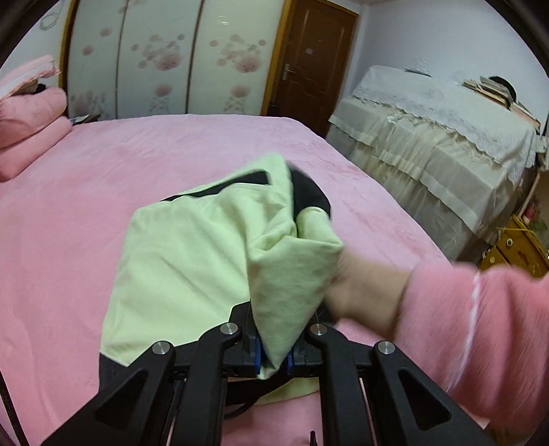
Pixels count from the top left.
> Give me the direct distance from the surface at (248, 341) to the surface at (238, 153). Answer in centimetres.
68.0 centimeters.
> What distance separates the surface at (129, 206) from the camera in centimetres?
37.1 centimeters.
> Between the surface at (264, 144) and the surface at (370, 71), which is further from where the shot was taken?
The surface at (370, 71).
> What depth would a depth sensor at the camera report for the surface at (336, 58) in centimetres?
208.3 centimeters.
